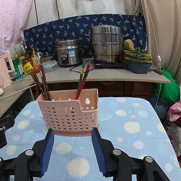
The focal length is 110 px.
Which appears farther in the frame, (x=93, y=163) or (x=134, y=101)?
(x=134, y=101)

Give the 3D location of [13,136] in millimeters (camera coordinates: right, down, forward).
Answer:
(-309, 183, 343)

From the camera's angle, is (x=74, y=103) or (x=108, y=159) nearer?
(x=108, y=159)

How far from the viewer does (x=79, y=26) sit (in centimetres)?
107.8

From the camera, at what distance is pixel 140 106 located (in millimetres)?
498

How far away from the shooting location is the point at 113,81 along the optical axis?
2.790ft

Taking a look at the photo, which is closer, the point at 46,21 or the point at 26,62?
the point at 26,62

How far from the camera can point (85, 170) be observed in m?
0.244

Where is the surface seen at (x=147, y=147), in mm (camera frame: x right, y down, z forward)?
(194, 175, 292)

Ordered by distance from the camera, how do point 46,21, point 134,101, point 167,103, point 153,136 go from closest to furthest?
point 153,136
point 134,101
point 167,103
point 46,21

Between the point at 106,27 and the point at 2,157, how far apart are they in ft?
3.287

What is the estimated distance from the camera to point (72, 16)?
111.3cm

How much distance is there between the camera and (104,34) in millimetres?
798

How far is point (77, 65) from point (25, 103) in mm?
583

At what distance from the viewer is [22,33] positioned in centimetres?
106.7

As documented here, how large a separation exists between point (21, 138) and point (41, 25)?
1.238 m

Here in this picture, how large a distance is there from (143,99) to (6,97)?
77.6 centimetres

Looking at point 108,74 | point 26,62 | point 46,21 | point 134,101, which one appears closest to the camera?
point 134,101

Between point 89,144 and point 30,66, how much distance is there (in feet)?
3.267

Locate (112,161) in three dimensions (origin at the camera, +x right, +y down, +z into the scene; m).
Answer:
(0.017, 0.050, 0.067)

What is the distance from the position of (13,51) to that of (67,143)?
115.9 centimetres

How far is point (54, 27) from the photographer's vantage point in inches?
42.44

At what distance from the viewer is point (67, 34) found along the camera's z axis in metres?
1.128
